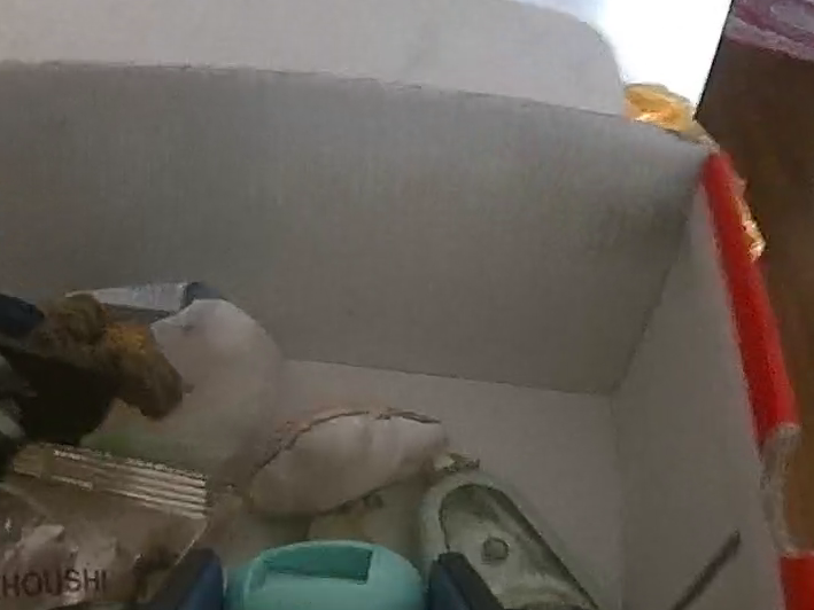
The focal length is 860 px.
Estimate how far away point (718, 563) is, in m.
0.169
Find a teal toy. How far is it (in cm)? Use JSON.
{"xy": [332, 607], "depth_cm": 13.4}
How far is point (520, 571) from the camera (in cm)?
22.7
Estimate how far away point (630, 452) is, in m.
0.250
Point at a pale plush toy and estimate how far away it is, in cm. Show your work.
Position in the image: (223, 353)
Opposite edges: (162, 462), (247, 315)
Apparent size = √((247 - 162)² + (462 - 315)²) = 170 px
Real size ≈ 4.7 cm
Depth = focal length · real size / apparent size = 860 · 4.7 / 170 = 23.8 cm
